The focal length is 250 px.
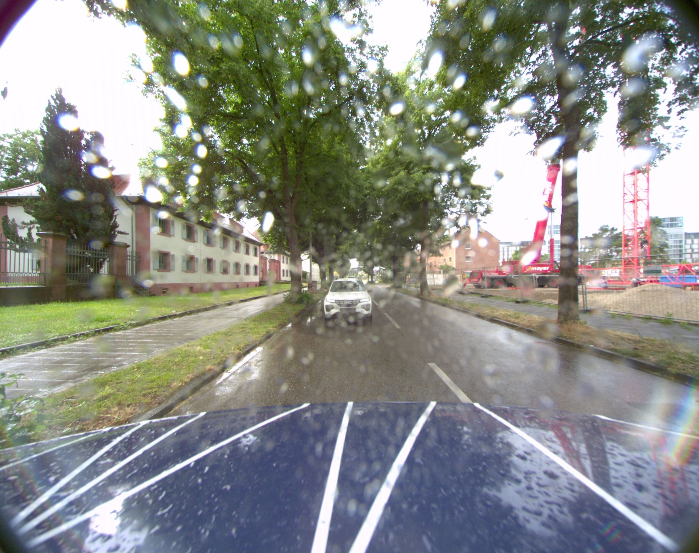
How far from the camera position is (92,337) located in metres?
5.99

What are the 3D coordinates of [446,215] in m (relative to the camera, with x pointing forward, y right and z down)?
(19.84, 7.72, -5.11)

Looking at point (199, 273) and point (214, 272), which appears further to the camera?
point (214, 272)

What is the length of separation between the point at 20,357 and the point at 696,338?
47.8 feet

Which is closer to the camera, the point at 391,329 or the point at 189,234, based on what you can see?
the point at 391,329

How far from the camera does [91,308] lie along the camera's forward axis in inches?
407

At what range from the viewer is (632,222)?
39.6 m

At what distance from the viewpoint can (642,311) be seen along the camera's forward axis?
16.8 metres

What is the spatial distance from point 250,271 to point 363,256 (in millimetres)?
33648

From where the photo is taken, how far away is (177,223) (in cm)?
2146

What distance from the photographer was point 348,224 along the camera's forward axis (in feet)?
130

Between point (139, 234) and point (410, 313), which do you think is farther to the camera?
point (139, 234)

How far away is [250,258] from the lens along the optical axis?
36.5 meters

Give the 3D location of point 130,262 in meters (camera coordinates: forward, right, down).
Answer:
(17.79, -16.00, -1.19)

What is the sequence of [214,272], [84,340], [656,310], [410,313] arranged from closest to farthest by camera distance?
[84,340]
[410,313]
[656,310]
[214,272]

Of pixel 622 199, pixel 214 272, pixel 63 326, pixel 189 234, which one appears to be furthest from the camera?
pixel 622 199

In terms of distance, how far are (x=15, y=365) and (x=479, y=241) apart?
5911 centimetres

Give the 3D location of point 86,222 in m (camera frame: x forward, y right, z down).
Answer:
(14.01, -15.10, -3.20)

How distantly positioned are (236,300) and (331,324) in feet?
26.5

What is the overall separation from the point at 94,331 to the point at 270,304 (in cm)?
752

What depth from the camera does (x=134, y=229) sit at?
704 inches

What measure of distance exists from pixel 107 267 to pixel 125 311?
12584 millimetres

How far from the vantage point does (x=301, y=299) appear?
1255 cm
